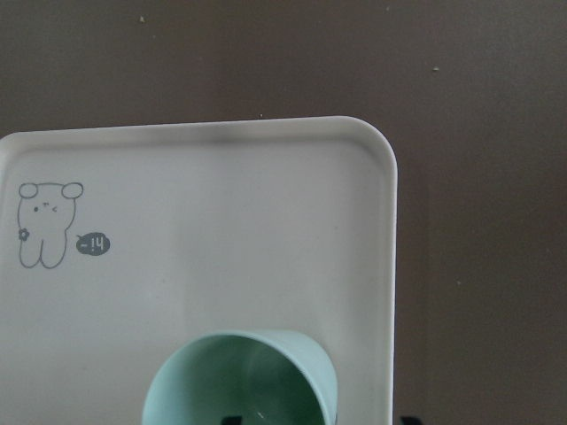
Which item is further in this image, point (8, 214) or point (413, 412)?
point (8, 214)

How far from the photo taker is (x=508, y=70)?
0.23 metres

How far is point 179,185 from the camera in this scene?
0.27 meters

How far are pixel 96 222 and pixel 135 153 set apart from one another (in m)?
0.06

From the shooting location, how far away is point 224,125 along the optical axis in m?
0.27

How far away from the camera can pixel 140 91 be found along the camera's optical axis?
0.966 ft

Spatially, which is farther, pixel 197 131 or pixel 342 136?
pixel 197 131

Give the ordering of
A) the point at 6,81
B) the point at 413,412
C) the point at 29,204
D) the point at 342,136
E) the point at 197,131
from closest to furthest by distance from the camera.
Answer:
the point at 413,412 < the point at 342,136 < the point at 197,131 < the point at 29,204 < the point at 6,81

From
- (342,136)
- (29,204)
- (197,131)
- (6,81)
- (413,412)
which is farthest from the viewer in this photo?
(6,81)

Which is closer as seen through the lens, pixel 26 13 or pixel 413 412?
pixel 413 412

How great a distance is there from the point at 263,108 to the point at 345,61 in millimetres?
59

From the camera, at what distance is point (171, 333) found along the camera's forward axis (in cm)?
25.8

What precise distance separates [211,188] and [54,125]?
0.14 metres

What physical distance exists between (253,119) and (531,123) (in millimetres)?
160

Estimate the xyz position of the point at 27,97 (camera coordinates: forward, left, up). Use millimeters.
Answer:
(324, 204, 90)

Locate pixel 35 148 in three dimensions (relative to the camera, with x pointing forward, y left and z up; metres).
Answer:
(0.312, 0.190, 0.048)

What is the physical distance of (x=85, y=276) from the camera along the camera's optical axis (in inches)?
11.12

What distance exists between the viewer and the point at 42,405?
27.6cm

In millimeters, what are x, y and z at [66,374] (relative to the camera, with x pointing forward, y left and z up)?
(275, 147, -110)

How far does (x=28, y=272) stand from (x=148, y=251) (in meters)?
0.10

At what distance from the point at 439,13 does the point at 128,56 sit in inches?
8.48

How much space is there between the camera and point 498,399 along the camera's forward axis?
20.5 cm

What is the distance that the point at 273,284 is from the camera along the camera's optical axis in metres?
0.24
